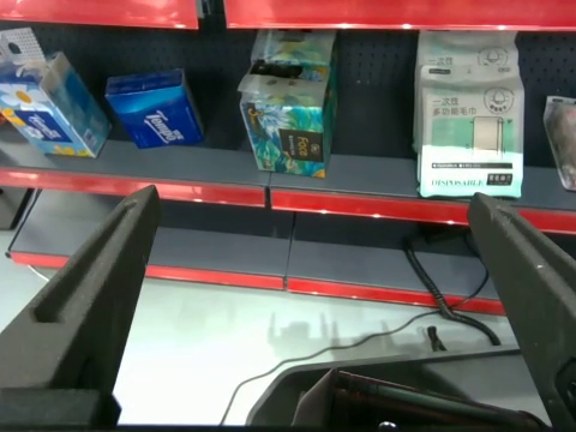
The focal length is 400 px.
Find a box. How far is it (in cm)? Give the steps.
Location: (150, 97)
Opposite edges: (118, 115), (194, 105)
Size in the image = sqrt((194 - 118)^2 + (115 - 105)^2) = 77 px
Physical size: about 14.6 cm
Depth = focal length * physical size / size in the image = 400 * 14.6 / 77 = 75.8 cm
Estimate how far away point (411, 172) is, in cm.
74.9
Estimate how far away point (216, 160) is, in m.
0.80
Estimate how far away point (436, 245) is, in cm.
107.8
